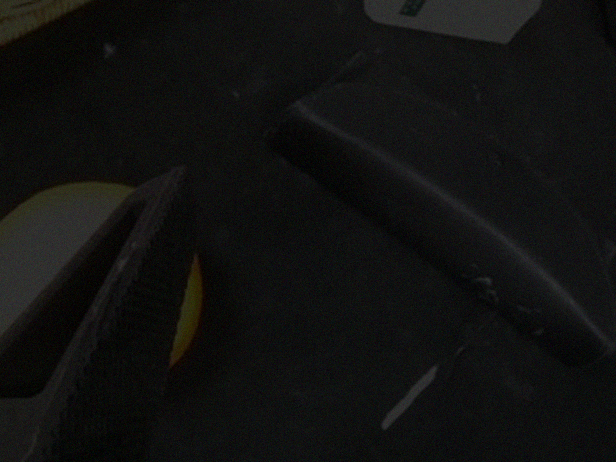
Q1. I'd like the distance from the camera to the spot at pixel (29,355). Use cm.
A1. around 8.7 centimetres

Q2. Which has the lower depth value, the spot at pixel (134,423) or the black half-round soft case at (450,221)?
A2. the spot at pixel (134,423)

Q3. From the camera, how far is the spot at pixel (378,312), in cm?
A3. around 29.4 centimetres

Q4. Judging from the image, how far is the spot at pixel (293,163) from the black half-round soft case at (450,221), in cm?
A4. around 7.5 centimetres

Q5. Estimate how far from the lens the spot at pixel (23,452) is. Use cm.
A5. around 7.3 centimetres

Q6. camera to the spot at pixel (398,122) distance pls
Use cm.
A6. around 28.3 centimetres

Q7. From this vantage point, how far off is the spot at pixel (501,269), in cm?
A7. around 27.8 centimetres

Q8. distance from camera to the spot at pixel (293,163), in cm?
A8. around 29.9 centimetres

